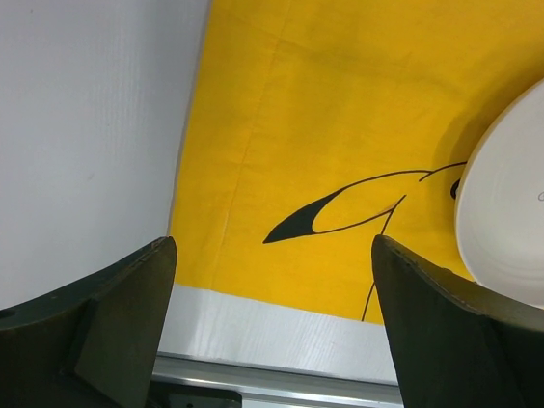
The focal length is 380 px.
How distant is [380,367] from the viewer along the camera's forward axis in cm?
36.6

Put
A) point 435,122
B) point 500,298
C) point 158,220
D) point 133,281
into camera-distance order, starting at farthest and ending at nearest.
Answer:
point 158,220 > point 435,122 > point 133,281 > point 500,298

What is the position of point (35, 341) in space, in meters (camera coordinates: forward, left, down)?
(0.063, 0.040, 0.023)

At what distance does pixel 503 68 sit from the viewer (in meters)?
0.246

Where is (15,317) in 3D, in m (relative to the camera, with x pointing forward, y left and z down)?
(0.071, 0.049, 0.022)

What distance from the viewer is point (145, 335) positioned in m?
0.114

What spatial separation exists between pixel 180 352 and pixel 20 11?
0.945 feet

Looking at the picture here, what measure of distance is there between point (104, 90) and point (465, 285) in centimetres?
23.5

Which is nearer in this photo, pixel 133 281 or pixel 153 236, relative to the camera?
pixel 133 281

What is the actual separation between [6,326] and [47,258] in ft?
0.881

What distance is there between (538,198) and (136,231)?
308mm

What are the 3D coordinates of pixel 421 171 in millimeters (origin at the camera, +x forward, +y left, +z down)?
(275, -109, -24)

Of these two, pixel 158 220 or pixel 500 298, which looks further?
pixel 158 220

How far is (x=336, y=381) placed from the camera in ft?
1.222

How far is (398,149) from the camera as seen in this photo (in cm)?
26.7

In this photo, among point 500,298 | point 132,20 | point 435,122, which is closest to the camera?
point 500,298

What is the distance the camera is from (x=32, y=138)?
252 millimetres

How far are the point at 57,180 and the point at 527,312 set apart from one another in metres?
0.283

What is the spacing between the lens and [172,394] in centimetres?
35.9

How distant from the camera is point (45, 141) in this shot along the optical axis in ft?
0.831

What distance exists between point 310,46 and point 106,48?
4.99 inches

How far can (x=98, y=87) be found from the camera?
0.787 ft

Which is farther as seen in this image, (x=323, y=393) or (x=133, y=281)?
(x=323, y=393)
